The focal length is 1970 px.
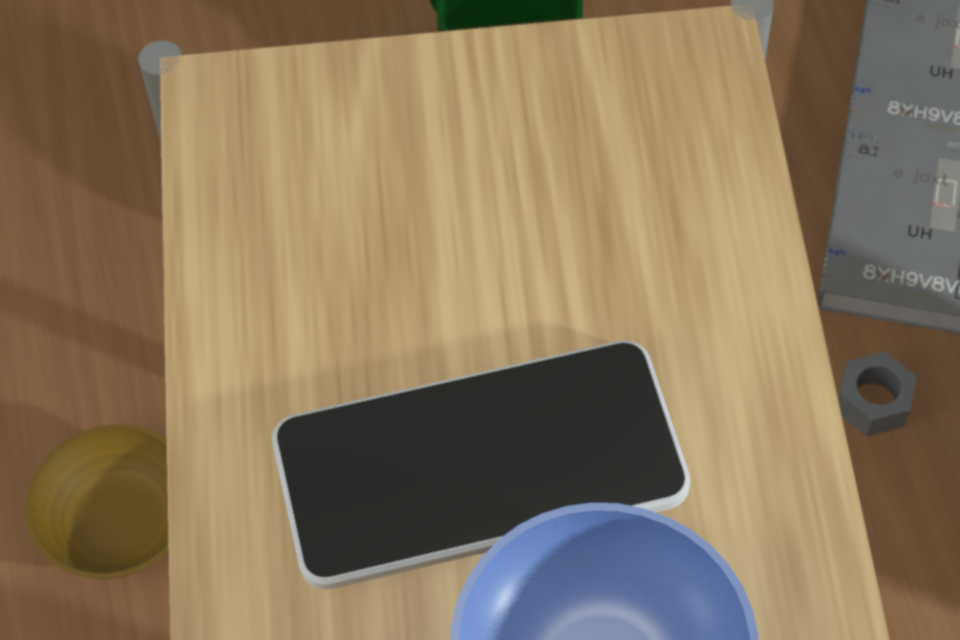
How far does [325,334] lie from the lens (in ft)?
2.558

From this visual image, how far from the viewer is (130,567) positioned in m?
1.051

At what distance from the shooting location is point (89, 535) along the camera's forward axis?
3.517ft

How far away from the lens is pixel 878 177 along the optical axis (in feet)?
3.810

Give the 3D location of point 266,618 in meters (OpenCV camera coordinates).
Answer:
(-0.078, 0.109, 0.719)

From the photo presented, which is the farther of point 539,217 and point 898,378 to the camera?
point 898,378

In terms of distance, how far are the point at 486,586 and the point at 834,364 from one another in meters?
0.471

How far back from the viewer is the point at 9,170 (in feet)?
3.943

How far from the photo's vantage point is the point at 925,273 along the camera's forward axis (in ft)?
3.697

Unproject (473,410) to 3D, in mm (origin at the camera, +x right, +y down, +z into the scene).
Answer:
(-2, 35, 752)

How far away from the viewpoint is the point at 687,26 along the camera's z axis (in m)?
0.855

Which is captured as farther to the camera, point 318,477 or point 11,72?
point 11,72

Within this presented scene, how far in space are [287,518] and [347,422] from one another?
43 millimetres

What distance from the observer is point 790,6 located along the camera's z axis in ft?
4.113

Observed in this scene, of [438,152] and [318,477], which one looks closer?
[318,477]

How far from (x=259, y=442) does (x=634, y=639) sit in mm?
163

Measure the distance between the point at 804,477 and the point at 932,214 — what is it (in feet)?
1.459

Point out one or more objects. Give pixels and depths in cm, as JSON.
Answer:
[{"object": "bowl", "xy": [102, 502], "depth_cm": 108.2}, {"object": "phone", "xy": [473, 461], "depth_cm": 74.1}]
